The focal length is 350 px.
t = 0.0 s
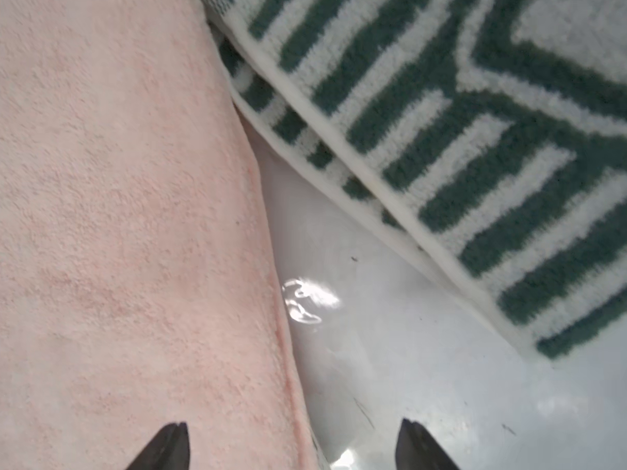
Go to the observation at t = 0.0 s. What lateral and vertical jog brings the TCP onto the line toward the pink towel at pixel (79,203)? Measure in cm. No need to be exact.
9 cm to the left and 4 cm up, roughly.
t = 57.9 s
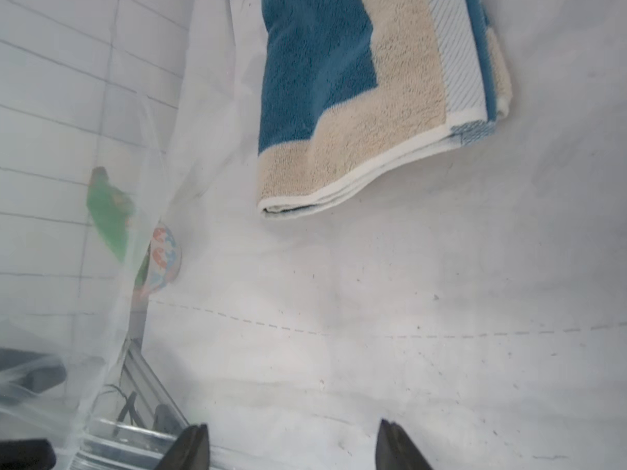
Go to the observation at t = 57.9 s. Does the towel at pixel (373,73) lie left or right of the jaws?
Pretty sure it's right.
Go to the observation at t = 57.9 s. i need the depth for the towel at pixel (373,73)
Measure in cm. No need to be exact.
I'd estimate 22 cm.
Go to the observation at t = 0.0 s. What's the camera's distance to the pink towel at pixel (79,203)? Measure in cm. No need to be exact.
Roughly 14 cm.
